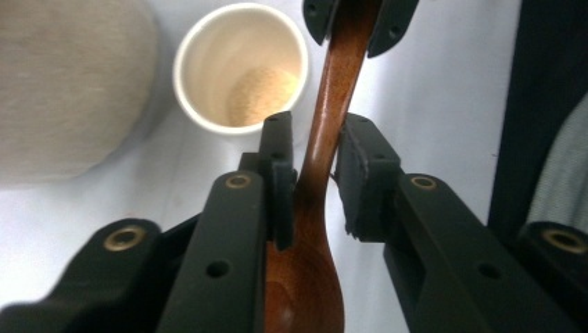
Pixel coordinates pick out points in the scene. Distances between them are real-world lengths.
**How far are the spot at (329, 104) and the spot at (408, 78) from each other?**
about 12.3cm

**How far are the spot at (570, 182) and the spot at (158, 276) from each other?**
about 31.2cm

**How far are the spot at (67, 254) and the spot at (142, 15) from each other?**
about 16.8cm

